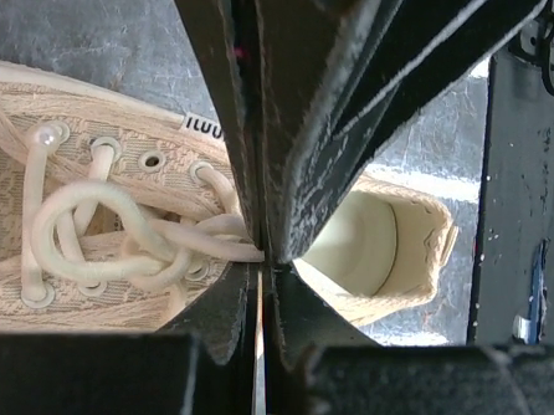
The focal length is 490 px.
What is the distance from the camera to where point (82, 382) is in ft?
0.11

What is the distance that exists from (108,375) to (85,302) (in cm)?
12.6

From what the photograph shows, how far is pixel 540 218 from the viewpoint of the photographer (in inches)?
14.09

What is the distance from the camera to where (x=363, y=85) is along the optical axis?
0.281ft

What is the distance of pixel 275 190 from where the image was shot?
0.299 feet

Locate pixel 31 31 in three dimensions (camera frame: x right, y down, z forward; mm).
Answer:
(-98, -70, 189)

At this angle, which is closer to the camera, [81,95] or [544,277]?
[81,95]

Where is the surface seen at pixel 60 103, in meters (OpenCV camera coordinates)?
(-0.069, -0.033, 0.151)

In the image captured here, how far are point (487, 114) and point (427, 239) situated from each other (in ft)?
0.60

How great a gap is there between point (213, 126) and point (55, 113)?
5.0 cm

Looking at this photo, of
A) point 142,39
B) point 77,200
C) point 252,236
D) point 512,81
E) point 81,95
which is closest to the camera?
point 252,236

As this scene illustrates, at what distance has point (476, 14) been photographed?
9.4cm

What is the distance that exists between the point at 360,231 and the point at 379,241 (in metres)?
0.01

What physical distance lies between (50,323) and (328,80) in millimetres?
124

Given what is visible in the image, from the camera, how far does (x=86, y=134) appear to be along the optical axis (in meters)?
0.15

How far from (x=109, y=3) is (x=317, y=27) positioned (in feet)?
0.59

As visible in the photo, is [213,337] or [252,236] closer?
[213,337]

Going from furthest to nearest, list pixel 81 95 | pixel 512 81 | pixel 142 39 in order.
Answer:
pixel 512 81
pixel 142 39
pixel 81 95

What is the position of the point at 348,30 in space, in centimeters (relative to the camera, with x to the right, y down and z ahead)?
(0.8, -2.0, 5.4)

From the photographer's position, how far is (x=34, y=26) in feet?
0.62

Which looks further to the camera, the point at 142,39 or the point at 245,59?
the point at 142,39

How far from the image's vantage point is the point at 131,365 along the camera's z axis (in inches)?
1.30

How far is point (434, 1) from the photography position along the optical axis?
7.8cm
